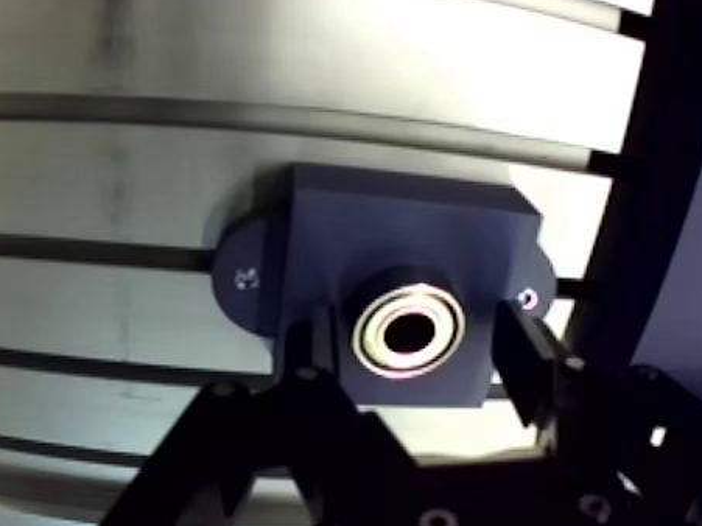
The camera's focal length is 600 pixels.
Q: Which sits in front relative to the camera, the spot at column 568, row 274 or the spot at column 75, row 182? Use a full sentence.
A: Between the spot at column 75, row 182 and the spot at column 568, row 274, the nearer to the camera turns out to be the spot at column 75, row 182.
Q: Is the spot at column 201, row 16 more distant from the camera than 200 millimetres? Yes or no?
A: no
Q: Give me the depth of the bearing near column 407, row 329. Report lengths in mm. Use a full sentence.
A: The bearing near column 407, row 329 appears at a camera distance of 180 millimetres.
Q: Camera-to-spot at column 291, row 44 range? Report lengths in mm. Use a full sentence.
A: From the viewpoint of this photo, the spot at column 291, row 44 is 164 millimetres away.
Q: how far away is the spot at column 431, row 291 from the camera in this shot
Report lengths in mm. Use a full sentence.
A: In this image, the depth of the spot at column 431, row 291 is roughly 172 millimetres.
Q: how far is the bearing near column 407, row 329 from the spot at column 431, row 291 in real life
Report lengths in mm. Reply in plain English.
A: Straight-line distance, the spot at column 431, row 291 to the bearing near column 407, row 329: 16 millimetres.
Q: Give me the range from the camera to the spot at column 301, row 145. Report lengths in mm. Use a full sentence.
A: The spot at column 301, row 145 appears at a camera distance of 180 millimetres.
